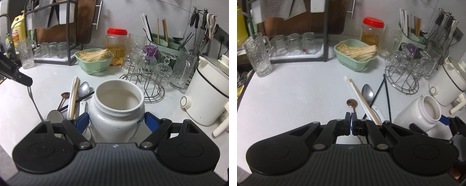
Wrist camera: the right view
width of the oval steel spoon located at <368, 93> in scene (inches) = 1.4
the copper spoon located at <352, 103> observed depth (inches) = 12.1
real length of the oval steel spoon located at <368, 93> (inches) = 2.0
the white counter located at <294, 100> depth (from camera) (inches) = 11.1
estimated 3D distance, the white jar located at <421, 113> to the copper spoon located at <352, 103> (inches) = 7.4
